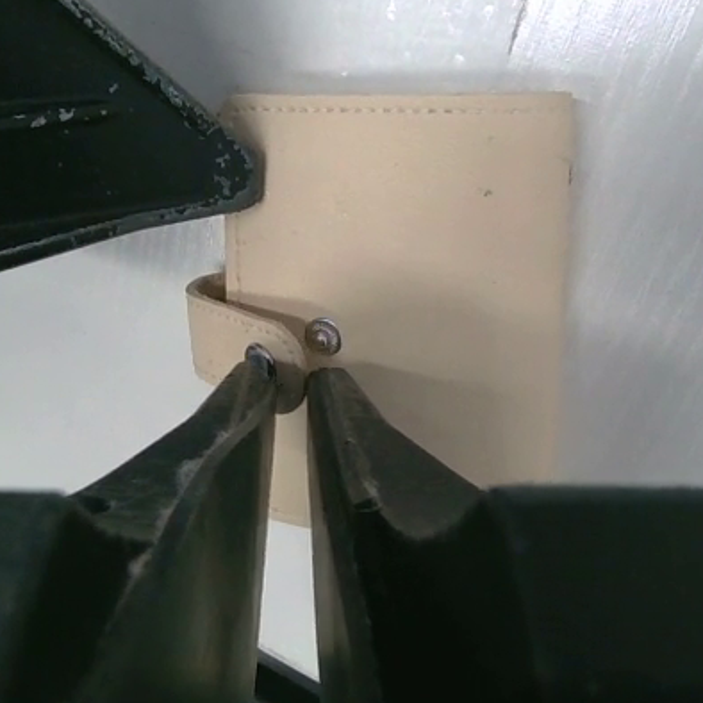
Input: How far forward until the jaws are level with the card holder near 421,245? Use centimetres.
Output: 2.1 cm or so.
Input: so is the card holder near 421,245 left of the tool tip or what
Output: Nope.
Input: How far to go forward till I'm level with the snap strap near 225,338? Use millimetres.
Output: Something like 18 mm.
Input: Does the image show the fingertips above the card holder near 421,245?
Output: Nope.
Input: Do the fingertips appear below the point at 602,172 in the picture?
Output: Yep.
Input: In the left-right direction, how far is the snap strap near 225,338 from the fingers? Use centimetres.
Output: It's 1.5 cm left.
